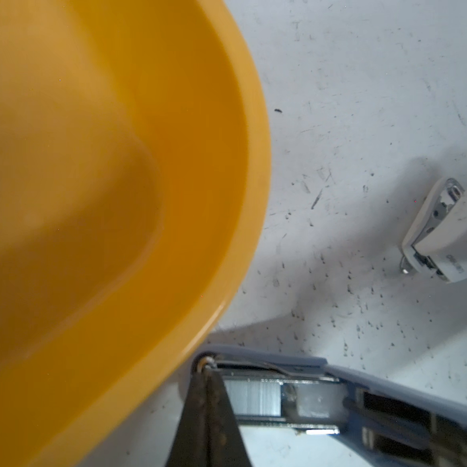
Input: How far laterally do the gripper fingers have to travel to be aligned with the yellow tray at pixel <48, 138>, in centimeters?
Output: 6.1 to the left
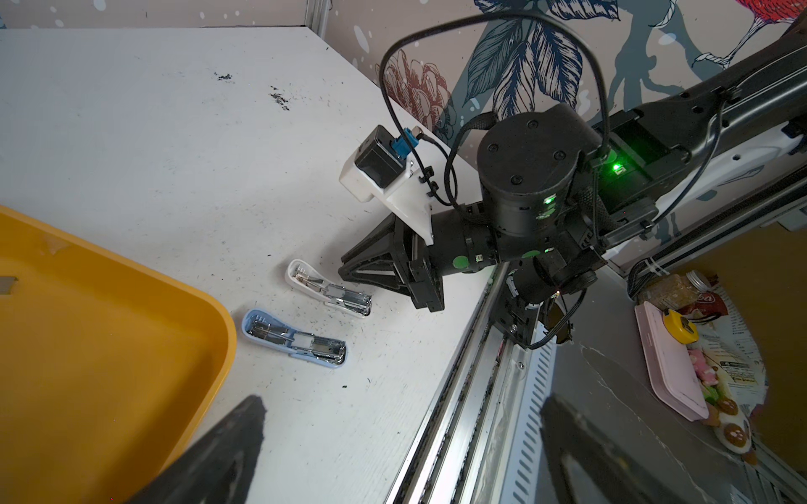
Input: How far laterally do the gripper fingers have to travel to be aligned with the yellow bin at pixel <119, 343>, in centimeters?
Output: 24.1 to the left
